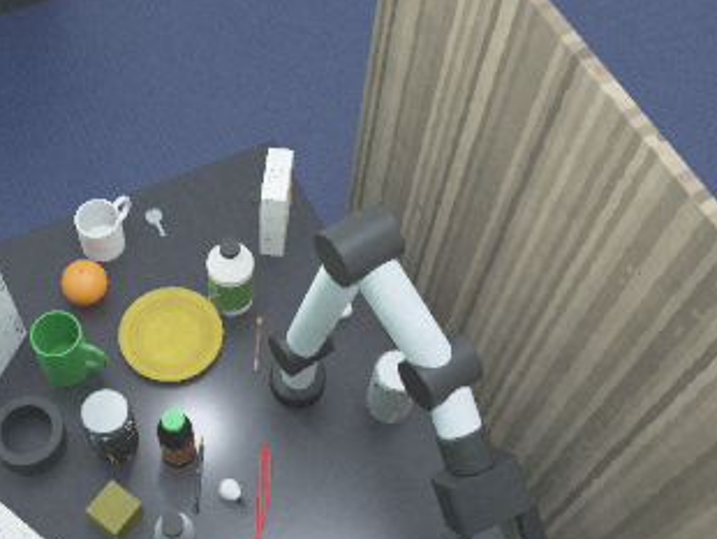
Input: What's the z-distance of the bottle at column 176, row 438 from the camera? Measure in cm.
Output: 133
Input: 90 centimetres: is the mug at column 61, row 338 farther than that from the camera? Yes or no?
Output: Yes.
Input: Which one's nearer, the box at column 276, row 202 or point column 507, row 415?
Output: box at column 276, row 202
Input: nearer the camera? point column 343, row 163 or point column 186, row 373
Output: point column 186, row 373
Input: Estimate the distance from the camera to point column 514, row 496. Measure in cm.
Output: 113
